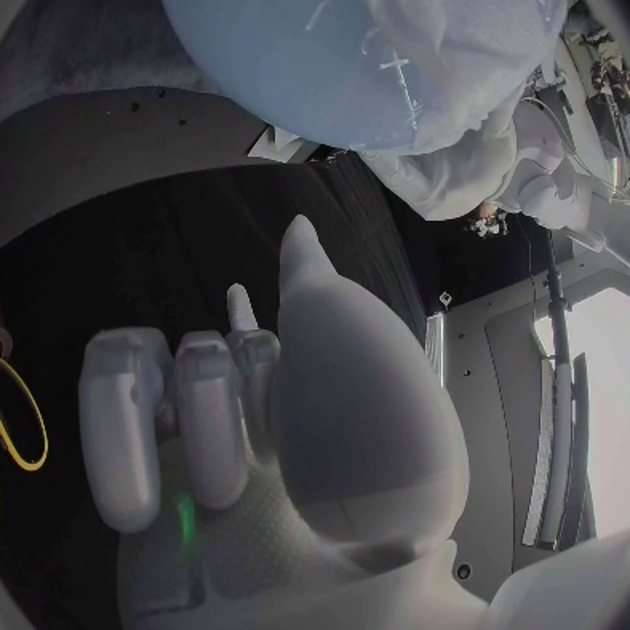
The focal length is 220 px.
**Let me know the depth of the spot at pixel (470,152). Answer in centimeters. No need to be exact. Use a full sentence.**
The spot at pixel (470,152) appears at a camera distance of 14 cm.

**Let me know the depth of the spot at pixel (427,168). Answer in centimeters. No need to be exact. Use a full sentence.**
The spot at pixel (427,168) appears at a camera distance of 16 cm.

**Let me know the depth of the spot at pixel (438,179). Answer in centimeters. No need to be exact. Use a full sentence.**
The spot at pixel (438,179) appears at a camera distance of 16 cm.

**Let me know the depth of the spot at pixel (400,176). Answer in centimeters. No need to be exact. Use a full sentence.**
The spot at pixel (400,176) appears at a camera distance of 15 cm.

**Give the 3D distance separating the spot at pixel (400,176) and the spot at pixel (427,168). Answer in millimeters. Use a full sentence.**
A straight line from the spot at pixel (400,176) to the spot at pixel (427,168) would be 38 mm long.

